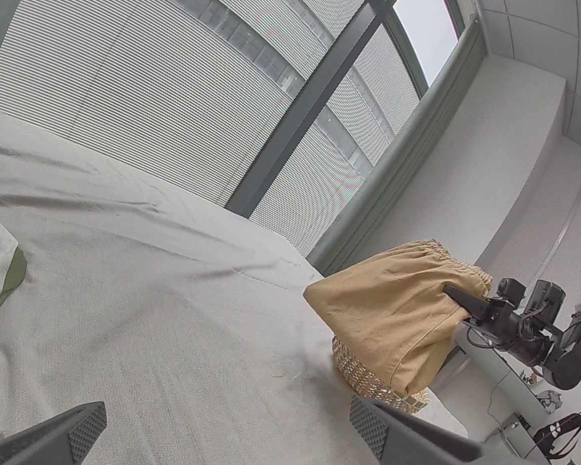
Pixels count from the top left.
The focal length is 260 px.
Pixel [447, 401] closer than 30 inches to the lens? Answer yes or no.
No
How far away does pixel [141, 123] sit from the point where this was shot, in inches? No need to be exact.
Approx. 39 inches
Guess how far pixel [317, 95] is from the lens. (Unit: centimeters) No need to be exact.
Approx. 140 centimeters
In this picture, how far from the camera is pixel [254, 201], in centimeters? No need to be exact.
Approx. 147 centimeters
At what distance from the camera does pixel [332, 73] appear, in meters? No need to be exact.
Approx. 1.38 meters
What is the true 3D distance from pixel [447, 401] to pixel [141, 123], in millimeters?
Approx. 2910 millimeters
